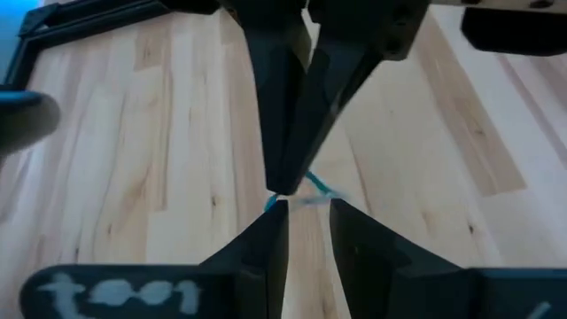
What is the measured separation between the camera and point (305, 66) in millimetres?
116

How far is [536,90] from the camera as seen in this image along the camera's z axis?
0.274m

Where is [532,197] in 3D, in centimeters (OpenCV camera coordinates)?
(20.4, 2.9, 23.5)

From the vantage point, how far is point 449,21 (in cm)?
33.2

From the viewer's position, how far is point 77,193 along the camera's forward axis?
333 mm

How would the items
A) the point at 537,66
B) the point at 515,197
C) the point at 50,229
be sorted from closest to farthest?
the point at 515,197
the point at 537,66
the point at 50,229

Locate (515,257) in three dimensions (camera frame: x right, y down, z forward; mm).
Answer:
(178, 74, 220)

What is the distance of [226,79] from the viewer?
1.192 ft

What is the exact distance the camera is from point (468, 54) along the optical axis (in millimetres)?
307

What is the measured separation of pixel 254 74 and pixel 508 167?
0.255 meters

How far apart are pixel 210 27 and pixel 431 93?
0.311 meters

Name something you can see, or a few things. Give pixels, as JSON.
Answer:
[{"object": "thin teal band", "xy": [316, 188]}]

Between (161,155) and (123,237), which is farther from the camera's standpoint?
(161,155)

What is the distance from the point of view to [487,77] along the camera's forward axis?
29.1 centimetres

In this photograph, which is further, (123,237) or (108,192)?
(108,192)

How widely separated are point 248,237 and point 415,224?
8.37 inches

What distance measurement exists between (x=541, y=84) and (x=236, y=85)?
32.0 cm

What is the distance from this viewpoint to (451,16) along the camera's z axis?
13.17 inches
